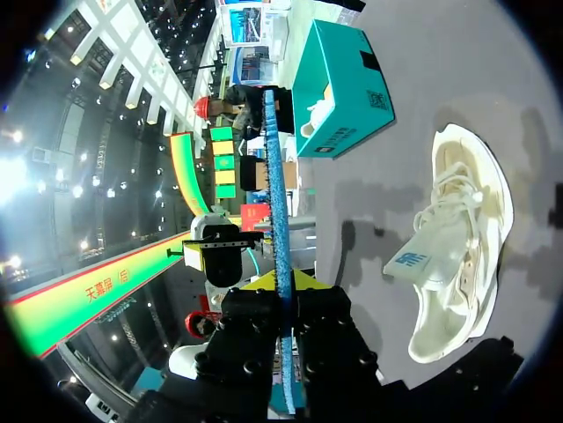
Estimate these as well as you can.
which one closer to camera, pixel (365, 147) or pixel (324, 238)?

Pixel (365, 147).

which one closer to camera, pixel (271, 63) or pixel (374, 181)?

Pixel (374, 181).

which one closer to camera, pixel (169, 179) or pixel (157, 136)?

Pixel (157, 136).

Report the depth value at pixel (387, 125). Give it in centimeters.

Approx. 33.5cm.

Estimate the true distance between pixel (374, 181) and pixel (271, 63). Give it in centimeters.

Approx. 769.4cm.

